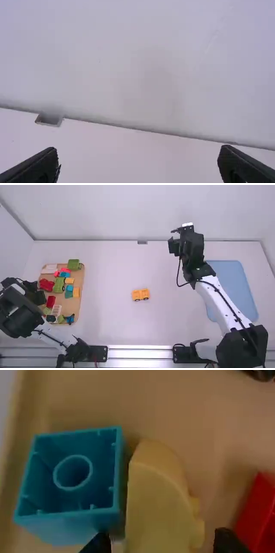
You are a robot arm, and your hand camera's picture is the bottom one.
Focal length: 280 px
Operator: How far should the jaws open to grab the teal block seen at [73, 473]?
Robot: About 1.2in across.
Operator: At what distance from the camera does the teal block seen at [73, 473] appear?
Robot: 3.6in.
